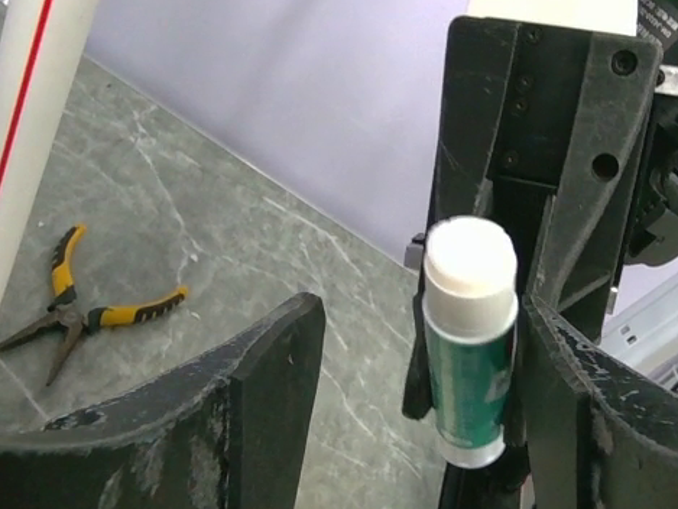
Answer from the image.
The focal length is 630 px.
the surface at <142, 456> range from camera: 7 cm.
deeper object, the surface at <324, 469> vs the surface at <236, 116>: The surface at <236, 116>.
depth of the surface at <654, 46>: 17 cm.
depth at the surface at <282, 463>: 12 cm.
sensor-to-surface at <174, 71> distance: 85 cm.
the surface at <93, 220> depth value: 63 cm.
